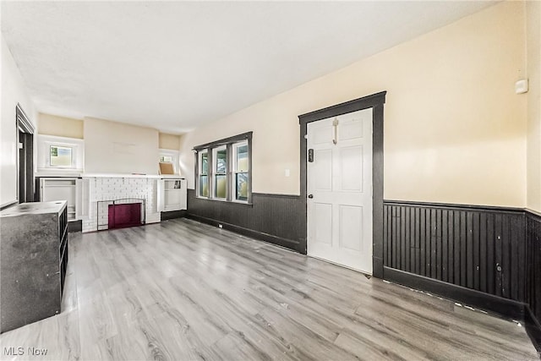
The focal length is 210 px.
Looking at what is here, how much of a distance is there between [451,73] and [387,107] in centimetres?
64

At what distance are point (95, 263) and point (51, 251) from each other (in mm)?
1379

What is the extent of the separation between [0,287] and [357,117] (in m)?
4.02

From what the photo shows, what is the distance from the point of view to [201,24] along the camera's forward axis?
2113 millimetres

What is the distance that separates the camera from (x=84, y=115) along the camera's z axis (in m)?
5.07

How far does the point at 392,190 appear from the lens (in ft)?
8.39

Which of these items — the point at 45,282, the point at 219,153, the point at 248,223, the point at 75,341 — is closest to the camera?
the point at 75,341

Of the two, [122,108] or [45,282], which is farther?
[122,108]

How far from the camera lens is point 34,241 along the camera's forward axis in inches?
74.6

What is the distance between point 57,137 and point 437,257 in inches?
301

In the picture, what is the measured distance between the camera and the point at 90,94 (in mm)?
3816

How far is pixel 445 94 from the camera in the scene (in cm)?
220

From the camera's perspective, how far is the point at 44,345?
157 cm

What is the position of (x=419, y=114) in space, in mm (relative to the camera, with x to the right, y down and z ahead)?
(1687, -745, 2367)

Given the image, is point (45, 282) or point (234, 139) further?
point (234, 139)

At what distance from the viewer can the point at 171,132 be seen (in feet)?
22.4

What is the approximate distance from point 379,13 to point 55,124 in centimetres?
692

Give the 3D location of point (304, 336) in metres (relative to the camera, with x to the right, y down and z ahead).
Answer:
(0.27, 1.22, 1.64)

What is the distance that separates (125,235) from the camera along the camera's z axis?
4676mm

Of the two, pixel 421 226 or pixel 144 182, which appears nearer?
pixel 421 226

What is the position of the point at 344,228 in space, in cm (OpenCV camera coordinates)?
(107, 69, 302)

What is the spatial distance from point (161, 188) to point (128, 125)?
1.95 m

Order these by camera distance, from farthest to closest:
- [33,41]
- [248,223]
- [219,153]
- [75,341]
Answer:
1. [219,153]
2. [248,223]
3. [33,41]
4. [75,341]
